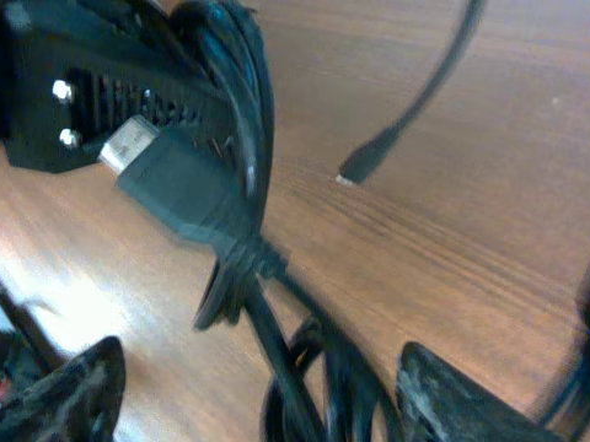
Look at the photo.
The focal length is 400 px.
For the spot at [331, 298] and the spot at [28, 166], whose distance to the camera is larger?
The spot at [331, 298].
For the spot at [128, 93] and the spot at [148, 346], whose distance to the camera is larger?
The spot at [148, 346].
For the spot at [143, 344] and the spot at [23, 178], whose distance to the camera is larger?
The spot at [23, 178].
